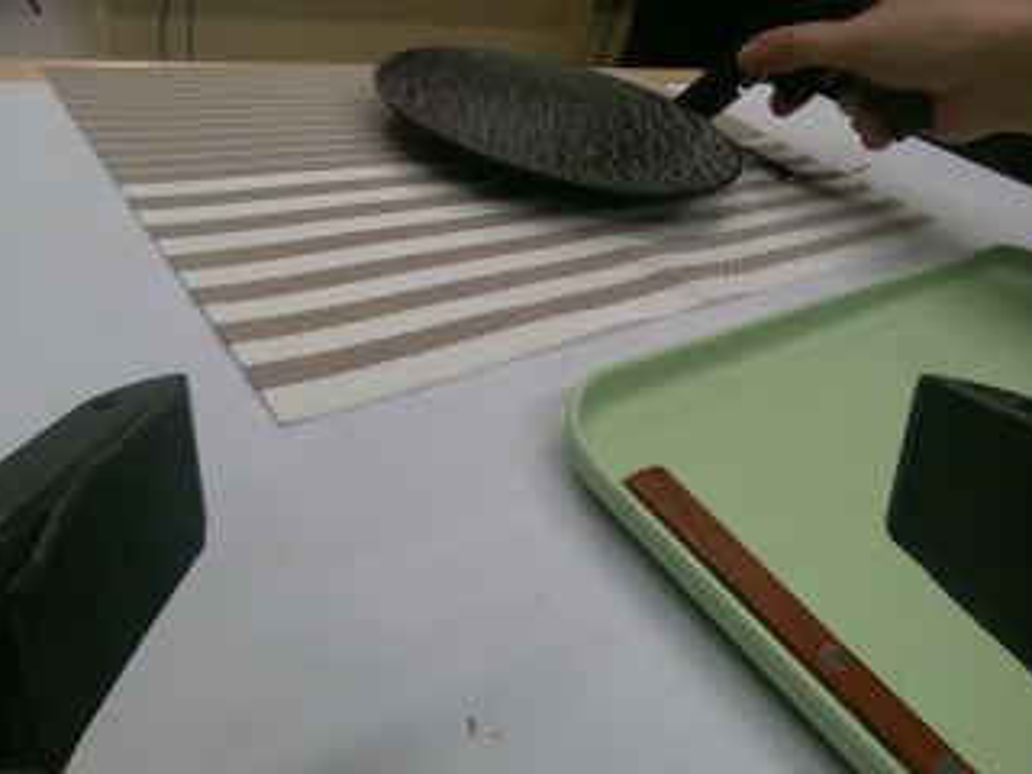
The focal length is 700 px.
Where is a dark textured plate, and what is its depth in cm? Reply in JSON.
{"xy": [543, 117], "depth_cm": 42.3}
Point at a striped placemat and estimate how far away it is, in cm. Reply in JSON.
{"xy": [388, 266], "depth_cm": 26.9}
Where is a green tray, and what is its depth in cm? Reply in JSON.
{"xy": [762, 407], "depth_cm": 24.1}
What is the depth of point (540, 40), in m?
1.913
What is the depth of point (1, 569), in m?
0.055
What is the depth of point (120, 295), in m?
0.223
